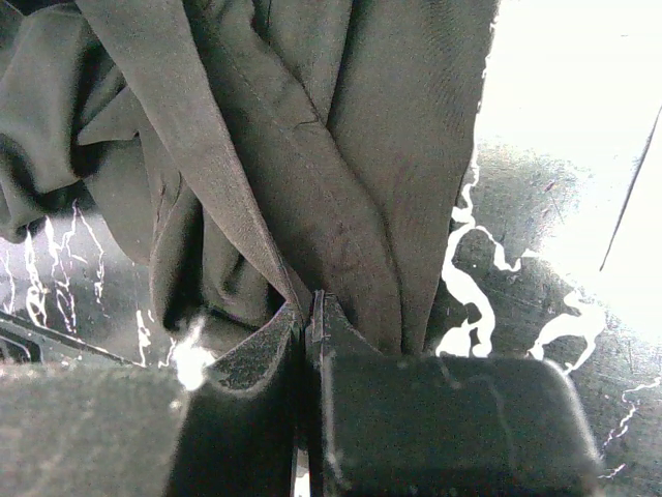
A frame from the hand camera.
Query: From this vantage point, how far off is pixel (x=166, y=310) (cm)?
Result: Maybe 21.8 cm.
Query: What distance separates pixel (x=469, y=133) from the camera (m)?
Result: I'd say 0.163 m.
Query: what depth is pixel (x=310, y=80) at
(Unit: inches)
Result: Depth: 6.9 in.
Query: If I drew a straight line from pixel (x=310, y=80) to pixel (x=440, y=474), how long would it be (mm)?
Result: Somewhere around 171 mm.
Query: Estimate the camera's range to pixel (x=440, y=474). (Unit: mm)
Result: Around 32 mm.
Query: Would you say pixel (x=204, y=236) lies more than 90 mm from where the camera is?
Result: yes
